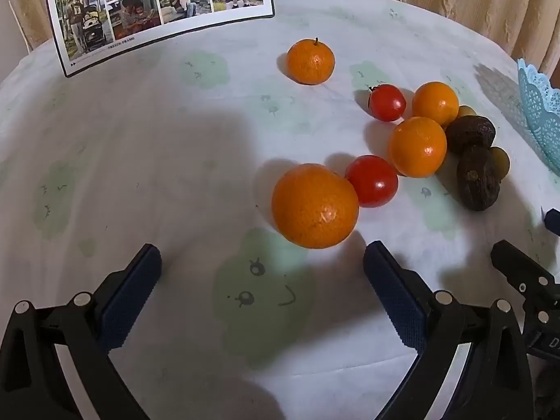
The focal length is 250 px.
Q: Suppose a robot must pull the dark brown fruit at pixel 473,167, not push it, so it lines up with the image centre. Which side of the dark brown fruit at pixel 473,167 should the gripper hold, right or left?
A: left
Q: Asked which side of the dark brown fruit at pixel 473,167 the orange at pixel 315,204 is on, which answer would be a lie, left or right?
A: right
